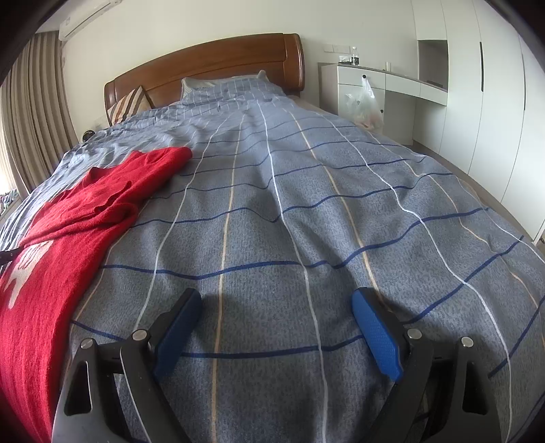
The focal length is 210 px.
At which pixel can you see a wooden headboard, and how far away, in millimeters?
(211, 65), 1185 millimeters

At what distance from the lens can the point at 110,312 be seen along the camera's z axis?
89mm

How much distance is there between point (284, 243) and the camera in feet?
0.44

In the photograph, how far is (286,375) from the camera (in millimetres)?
74

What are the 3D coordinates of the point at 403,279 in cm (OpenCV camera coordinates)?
(7.0, 2.4, 9.6)

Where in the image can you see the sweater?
(68, 225)

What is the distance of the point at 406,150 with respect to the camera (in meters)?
0.22

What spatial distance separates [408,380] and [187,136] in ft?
1.48

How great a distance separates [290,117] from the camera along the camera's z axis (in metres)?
0.31

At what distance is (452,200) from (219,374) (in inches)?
7.79

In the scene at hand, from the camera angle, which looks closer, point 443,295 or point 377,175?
point 443,295

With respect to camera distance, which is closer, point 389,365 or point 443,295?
point 389,365

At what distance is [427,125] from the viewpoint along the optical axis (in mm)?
1469

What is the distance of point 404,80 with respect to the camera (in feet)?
3.50

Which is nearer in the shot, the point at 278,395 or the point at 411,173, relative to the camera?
the point at 278,395

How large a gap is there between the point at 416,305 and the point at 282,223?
4.04 inches

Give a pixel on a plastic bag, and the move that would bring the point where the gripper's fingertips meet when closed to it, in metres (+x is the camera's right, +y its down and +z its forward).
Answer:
(364,102), offset (0.634, -0.963, 1.036)

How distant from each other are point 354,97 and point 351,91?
68mm

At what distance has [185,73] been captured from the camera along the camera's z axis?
1.19m

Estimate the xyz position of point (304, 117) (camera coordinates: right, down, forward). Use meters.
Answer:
(0.049, -0.190, 0.299)
